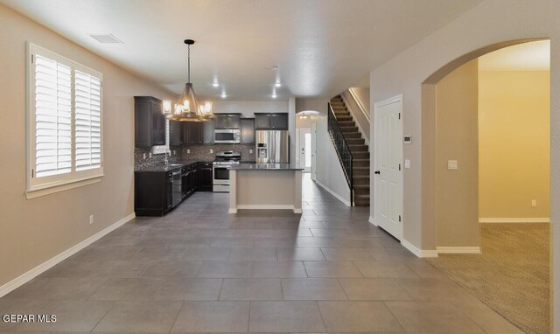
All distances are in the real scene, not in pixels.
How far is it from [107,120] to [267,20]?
325 centimetres

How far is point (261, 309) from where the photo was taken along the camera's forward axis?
8.91 feet

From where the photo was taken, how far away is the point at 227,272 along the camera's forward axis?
139 inches

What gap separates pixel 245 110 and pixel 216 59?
485 cm

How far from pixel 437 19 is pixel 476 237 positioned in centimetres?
281

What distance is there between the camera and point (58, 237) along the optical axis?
3.88 m

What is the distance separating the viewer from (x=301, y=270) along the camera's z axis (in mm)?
3574

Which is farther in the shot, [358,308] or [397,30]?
[397,30]

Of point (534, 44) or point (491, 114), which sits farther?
point (491, 114)

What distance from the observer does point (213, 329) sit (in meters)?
2.43

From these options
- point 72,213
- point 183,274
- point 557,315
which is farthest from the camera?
point 72,213

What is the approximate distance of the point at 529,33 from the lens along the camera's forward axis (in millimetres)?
2441

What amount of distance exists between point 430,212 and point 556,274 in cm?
186

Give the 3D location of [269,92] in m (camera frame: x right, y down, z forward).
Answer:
(-0.28, -1.92, 8.07)

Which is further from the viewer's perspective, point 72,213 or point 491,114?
point 491,114

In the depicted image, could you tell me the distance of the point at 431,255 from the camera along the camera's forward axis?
404 cm

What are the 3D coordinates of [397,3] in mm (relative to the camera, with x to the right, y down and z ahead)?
(1131, -1577, 3018)

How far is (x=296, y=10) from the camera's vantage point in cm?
322

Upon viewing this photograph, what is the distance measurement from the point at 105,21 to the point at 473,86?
4571 mm

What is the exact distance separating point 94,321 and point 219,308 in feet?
3.24

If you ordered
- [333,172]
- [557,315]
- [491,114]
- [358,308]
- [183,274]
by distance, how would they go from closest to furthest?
[557,315] < [358,308] < [183,274] < [491,114] < [333,172]

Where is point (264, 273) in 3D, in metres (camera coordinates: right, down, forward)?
(-0.17, 1.18, 3.49)

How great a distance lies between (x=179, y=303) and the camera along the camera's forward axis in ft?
9.26
